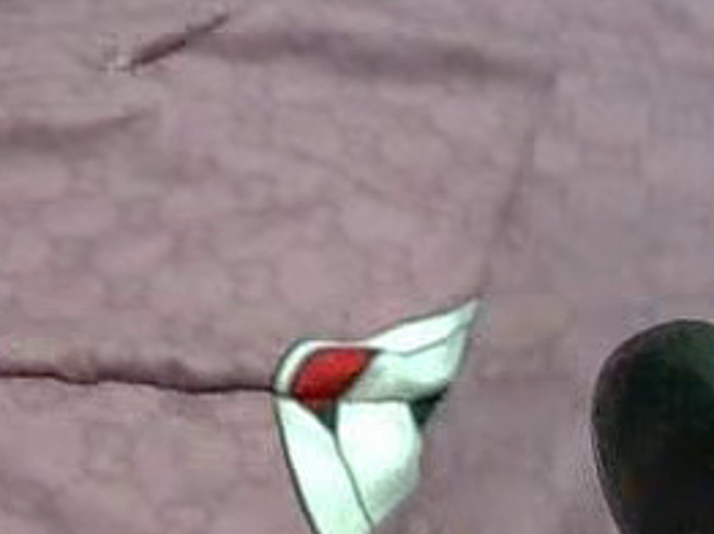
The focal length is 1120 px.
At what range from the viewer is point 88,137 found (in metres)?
0.318

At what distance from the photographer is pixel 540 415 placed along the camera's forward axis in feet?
0.644

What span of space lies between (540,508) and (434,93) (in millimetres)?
195

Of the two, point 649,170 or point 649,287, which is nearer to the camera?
point 649,287

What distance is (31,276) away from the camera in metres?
0.274

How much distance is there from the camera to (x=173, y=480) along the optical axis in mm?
227

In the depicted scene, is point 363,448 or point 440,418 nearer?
point 440,418

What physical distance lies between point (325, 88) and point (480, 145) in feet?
0.169

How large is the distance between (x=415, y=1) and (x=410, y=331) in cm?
16.5

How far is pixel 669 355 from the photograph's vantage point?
97 millimetres

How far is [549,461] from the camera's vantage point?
18.5cm

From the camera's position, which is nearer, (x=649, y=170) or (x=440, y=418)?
(x=440, y=418)

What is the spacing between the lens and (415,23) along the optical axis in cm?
37.8

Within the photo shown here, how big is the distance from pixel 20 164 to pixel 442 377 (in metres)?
0.138

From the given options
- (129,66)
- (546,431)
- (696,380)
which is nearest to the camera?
(696,380)

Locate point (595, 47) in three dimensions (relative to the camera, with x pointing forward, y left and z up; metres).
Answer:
(0.379, -0.075, 0.070)

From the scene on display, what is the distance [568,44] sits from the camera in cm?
37.9

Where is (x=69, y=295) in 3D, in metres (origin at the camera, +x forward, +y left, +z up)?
(0.269, 0.071, -0.007)

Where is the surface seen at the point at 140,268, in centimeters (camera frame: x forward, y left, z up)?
(27.9, 5.5, 0.0)

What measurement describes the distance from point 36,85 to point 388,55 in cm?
11.0

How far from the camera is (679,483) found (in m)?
0.091

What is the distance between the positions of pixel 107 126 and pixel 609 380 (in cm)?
24.1

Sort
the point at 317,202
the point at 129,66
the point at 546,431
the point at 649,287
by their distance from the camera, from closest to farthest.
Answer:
the point at 546,431
the point at 649,287
the point at 317,202
the point at 129,66
